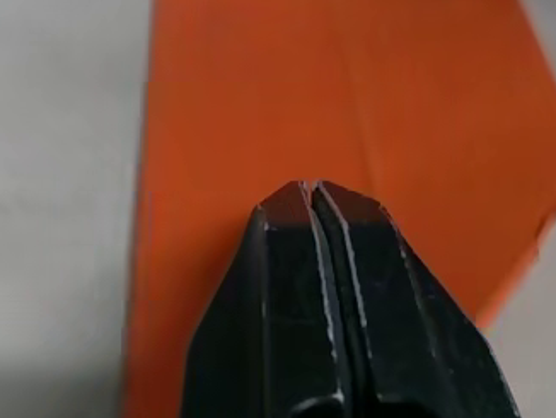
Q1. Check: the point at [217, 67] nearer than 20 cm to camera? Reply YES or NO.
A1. YES

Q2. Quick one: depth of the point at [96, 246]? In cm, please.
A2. The point at [96, 246] sits about 10.3 cm away.

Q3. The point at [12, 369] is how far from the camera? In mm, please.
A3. Close to 94 mm.

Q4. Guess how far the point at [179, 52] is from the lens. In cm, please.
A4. Its depth is about 12.2 cm.

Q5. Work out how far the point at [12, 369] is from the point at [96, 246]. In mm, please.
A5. Best guess: 21 mm.

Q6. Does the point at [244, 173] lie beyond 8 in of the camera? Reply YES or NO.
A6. NO

